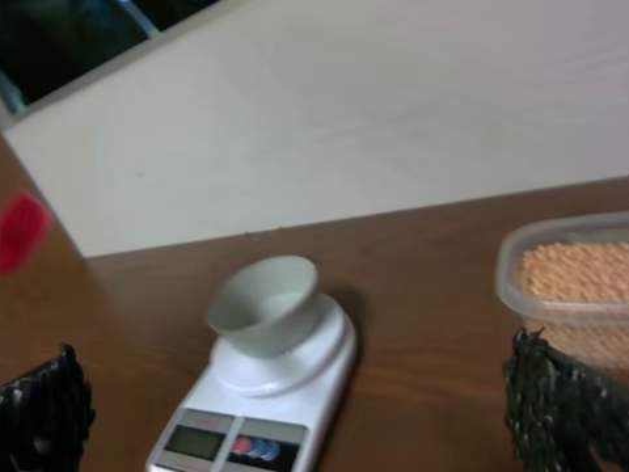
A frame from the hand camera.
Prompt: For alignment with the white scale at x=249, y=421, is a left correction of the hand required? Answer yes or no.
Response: yes

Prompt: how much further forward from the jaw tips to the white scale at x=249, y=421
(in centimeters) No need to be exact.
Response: approx. 20 centimeters

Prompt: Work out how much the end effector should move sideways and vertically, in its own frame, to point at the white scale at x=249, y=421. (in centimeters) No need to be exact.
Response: left by 3 centimeters, down by 23 centimeters

